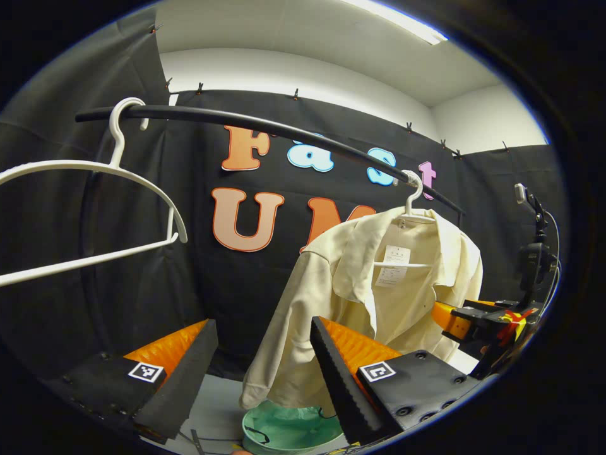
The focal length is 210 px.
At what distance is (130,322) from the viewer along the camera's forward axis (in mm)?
511

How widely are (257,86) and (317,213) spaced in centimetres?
100.0

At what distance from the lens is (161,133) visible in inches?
28.49

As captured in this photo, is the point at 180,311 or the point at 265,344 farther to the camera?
the point at 180,311

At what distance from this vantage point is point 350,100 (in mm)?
1079

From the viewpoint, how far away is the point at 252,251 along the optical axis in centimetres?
88.2

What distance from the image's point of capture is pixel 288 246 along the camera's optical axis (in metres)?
0.898

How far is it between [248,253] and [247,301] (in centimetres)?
26.9

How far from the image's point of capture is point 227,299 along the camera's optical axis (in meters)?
0.880

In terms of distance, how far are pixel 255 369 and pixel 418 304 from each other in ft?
1.098

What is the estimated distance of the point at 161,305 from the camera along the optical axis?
2.351 feet

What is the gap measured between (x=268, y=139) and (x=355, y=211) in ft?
1.855

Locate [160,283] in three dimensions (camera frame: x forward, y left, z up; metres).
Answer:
(0.729, 0.649, -0.301)

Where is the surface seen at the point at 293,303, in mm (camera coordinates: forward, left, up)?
(321, 11, -145)

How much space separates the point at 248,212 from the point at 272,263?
28.3 cm

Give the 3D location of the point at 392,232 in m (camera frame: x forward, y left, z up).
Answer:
(0.336, -0.161, -0.010)

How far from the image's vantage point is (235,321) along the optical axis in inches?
34.72

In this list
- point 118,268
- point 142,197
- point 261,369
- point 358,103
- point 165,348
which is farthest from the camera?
point 358,103

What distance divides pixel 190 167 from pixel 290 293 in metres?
0.874

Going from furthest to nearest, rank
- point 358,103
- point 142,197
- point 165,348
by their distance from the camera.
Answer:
point 358,103 → point 142,197 → point 165,348

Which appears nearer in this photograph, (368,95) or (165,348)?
(165,348)

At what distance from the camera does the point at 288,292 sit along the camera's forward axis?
34.9 centimetres
